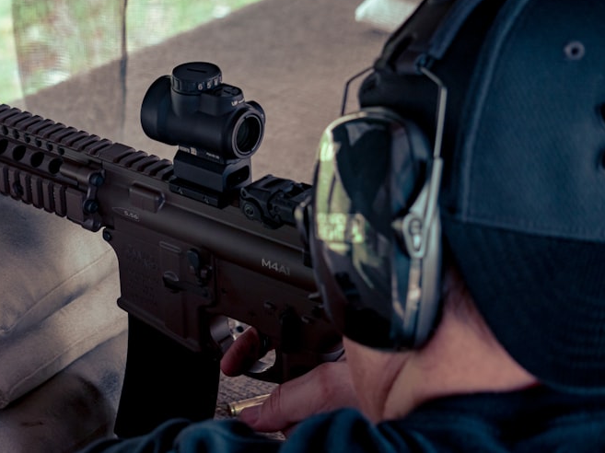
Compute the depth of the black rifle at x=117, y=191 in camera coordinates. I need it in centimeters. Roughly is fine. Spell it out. ninety-seven centimetres
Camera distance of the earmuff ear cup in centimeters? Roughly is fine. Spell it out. sixty-nine centimetres
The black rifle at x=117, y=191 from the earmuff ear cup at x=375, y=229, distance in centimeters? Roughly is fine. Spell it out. thirty centimetres
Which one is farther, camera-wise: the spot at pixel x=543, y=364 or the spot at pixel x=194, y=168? the spot at pixel x=194, y=168
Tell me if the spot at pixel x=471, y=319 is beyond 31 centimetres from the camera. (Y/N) Y
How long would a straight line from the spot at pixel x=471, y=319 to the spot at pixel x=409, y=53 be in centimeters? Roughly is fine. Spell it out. twelve centimetres
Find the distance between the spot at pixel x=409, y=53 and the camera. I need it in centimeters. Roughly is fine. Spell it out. sixty-nine centimetres
